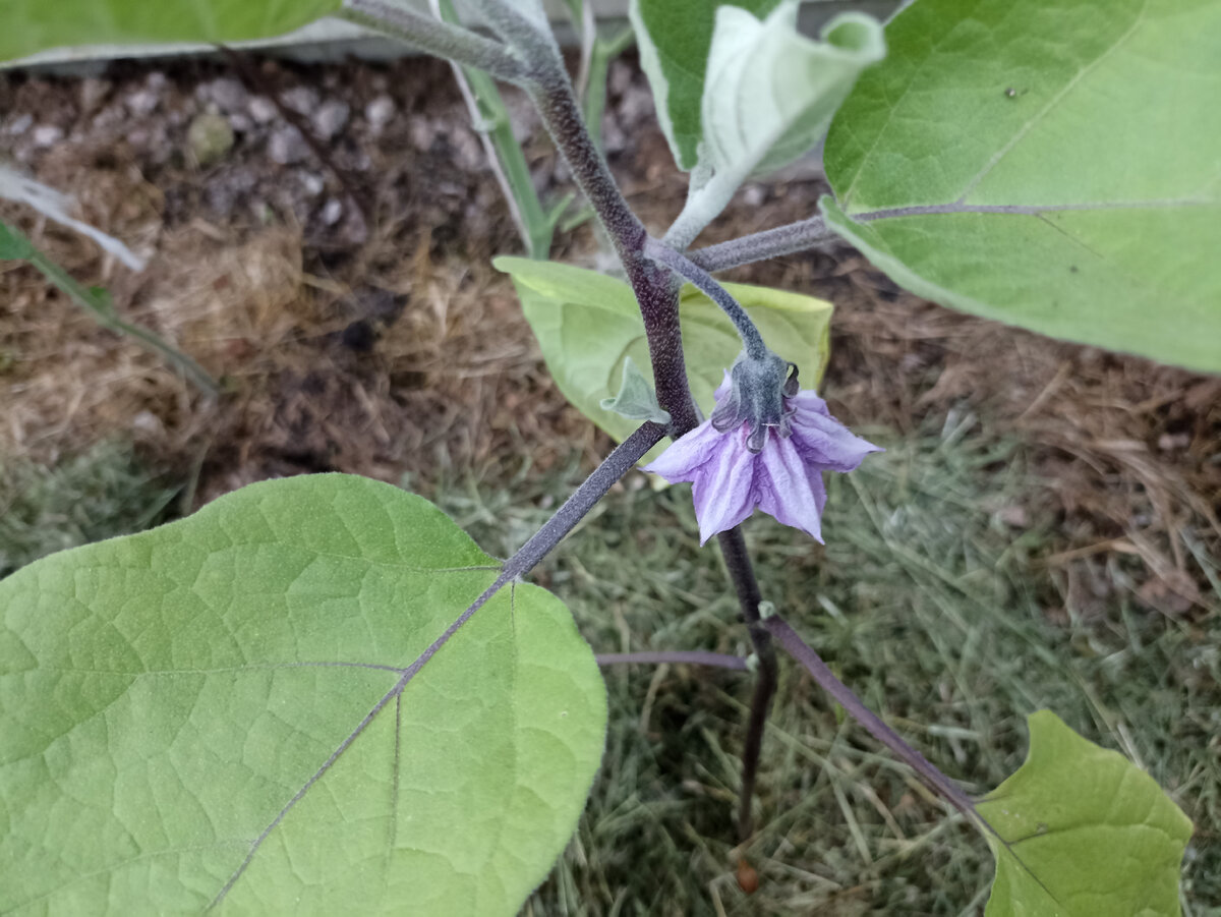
Seen from the camera, the fuzzy stem at (623,240) lies at a depth of 21.2 centimeters.
In this image, the depth of the purple stem at (765,668) is roughly 33.6 centimeters.
Looking through the camera, the branching stem at (868,717) is about 27.5 centimeters away.
From the lens, the flower petal at (725,488) is about 22.1 centimeters away.
The estimated distance from the purple stem at (765,668) to the fuzzy stem at (623,240) is 16.7 centimeters.
The camera sees the purple eggplant flower at (762,465) at a depth of 22.1 centimeters.
